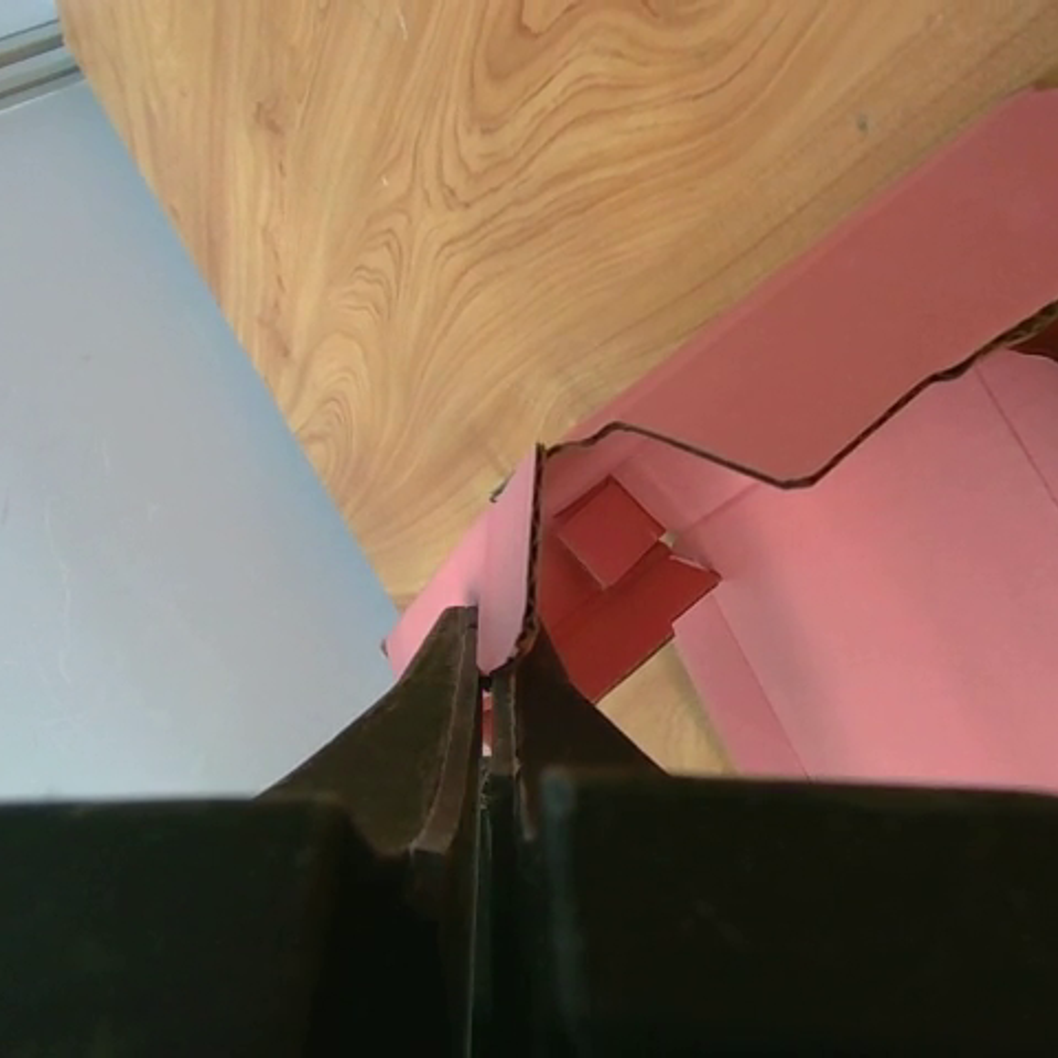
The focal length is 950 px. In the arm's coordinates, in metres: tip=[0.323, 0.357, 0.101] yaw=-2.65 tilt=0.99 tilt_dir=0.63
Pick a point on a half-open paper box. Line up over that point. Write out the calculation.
Half-open paper box: pixel (845, 508)
Spot straight below the gripper: (851, 400)
Offset right in the picture ~ 0.011 m
Offset up in the picture ~ -0.018 m
Picture right, in the arm's axes = (cos(yaw), sin(yaw)) = (cos(-2.65), sin(-2.65)) = (-0.882, -0.472)
Picture up, in the arm's axes = (-sin(yaw), cos(yaw)) = (0.472, -0.882)
Move = offset right * picture right + offset up * picture up = 0.011 * (-0.882, -0.472) + (-0.018) * (0.472, -0.882) = (-0.018, 0.011) m
Target = tip + move = (0.323, 0.357) + (-0.018, 0.011) = (0.305, 0.368) m
Distance to move = sqrt((-0.018)**2 + 0.011**2) = 0.021 m
Lined up already (within 0.02 m)? 0.021 >= 0.02, so no
